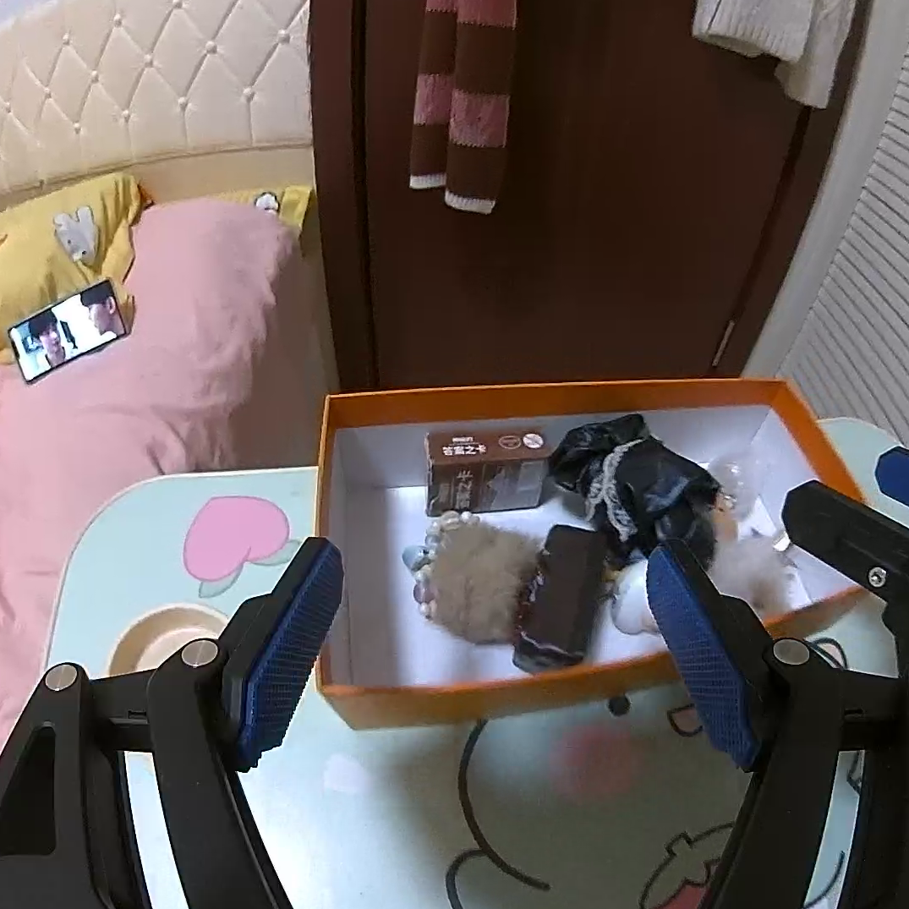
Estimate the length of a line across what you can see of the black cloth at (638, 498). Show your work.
True size: about 4.8 cm
Opposite edges: (597, 528), (691, 461)
Size in the image = sqrt((691 - 597)^2 + (528 - 461)^2) = 115 px
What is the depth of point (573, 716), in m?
0.190
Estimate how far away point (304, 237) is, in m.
0.736
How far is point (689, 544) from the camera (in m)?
0.187
